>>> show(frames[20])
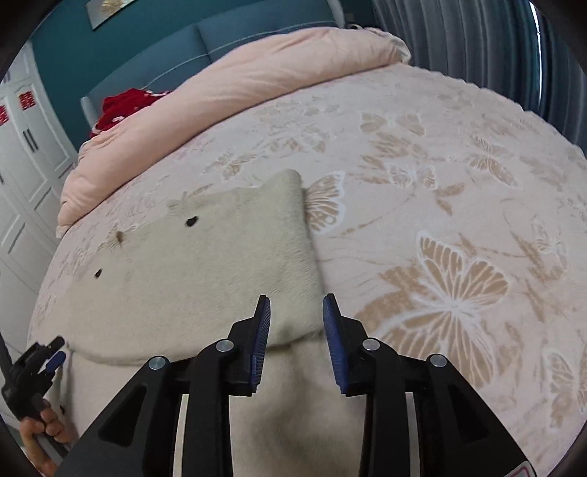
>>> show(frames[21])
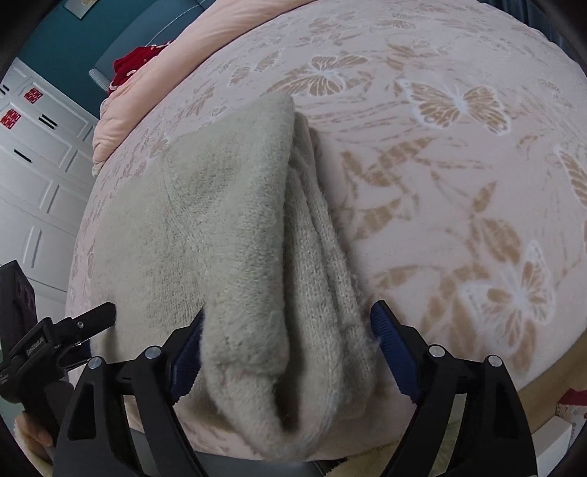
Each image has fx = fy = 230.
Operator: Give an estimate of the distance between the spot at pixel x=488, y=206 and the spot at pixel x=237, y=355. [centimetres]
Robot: 16.0 centimetres
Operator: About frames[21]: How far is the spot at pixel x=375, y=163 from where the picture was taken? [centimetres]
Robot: 15.2 centimetres
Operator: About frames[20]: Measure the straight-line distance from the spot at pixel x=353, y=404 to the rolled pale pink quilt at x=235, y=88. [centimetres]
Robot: 83.0 centimetres
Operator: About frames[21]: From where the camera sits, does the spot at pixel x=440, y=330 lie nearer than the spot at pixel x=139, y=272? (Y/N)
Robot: Y
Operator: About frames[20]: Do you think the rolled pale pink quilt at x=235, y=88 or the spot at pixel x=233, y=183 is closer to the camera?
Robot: the spot at pixel x=233, y=183
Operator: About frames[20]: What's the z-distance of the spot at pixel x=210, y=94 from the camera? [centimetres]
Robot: 58.8 centimetres
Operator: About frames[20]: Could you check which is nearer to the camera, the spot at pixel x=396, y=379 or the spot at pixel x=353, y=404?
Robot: the spot at pixel x=396, y=379
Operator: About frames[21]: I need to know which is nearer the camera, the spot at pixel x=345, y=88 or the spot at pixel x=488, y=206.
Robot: the spot at pixel x=488, y=206
